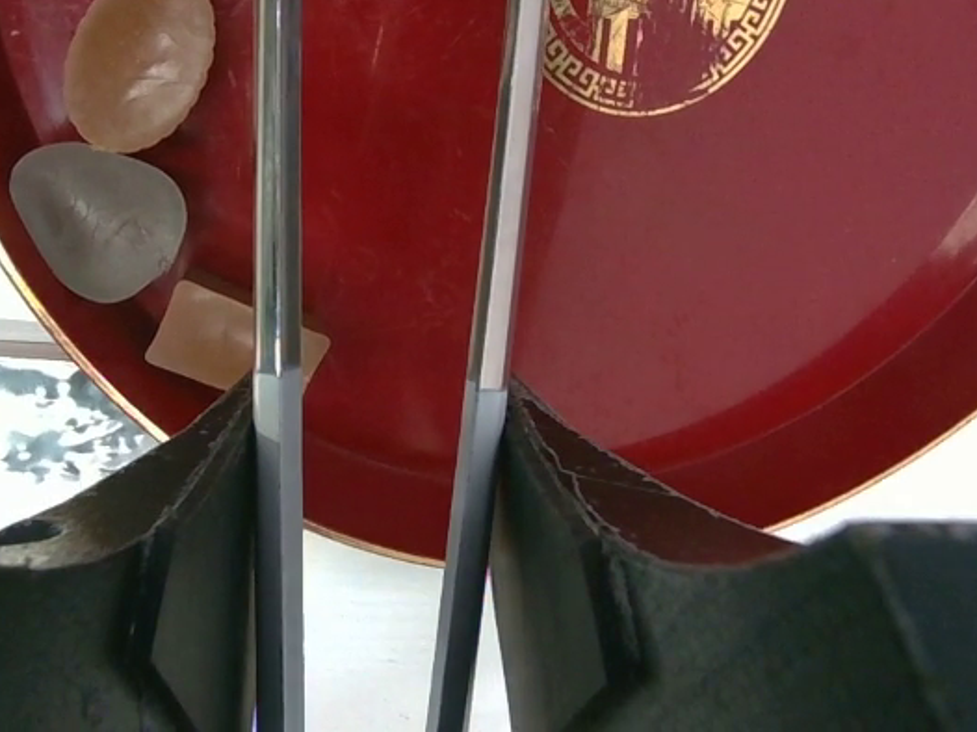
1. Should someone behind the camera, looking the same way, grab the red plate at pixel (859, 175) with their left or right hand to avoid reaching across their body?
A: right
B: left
A
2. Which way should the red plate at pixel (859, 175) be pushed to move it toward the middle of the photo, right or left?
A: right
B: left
B
